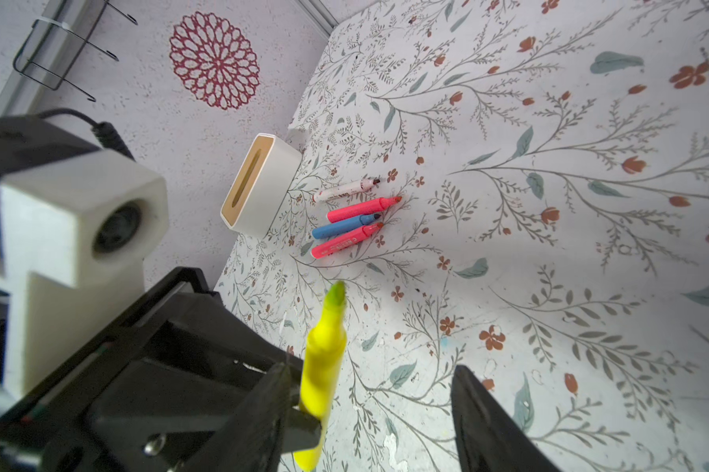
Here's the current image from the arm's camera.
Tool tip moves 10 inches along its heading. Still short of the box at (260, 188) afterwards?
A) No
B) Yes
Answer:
B)
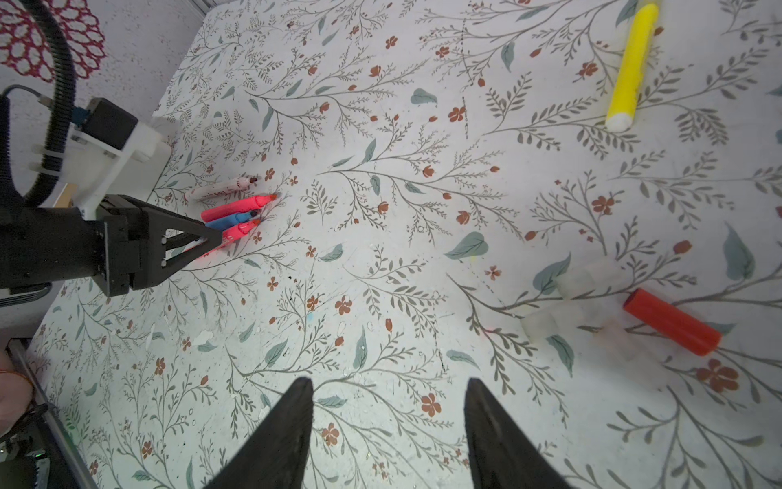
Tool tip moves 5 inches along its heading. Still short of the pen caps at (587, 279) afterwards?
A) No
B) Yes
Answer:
A)
